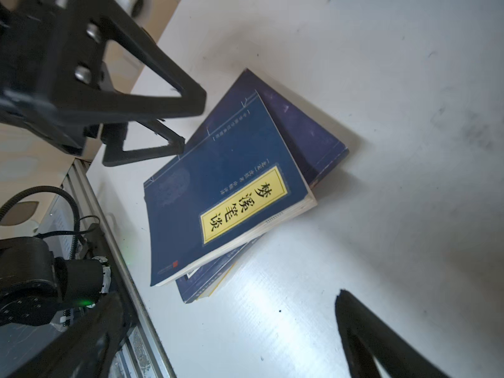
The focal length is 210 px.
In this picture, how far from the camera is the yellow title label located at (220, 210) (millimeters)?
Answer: Roughly 204 millimeters.
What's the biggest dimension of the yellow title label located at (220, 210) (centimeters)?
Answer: Around 9.0 centimeters, longest side.
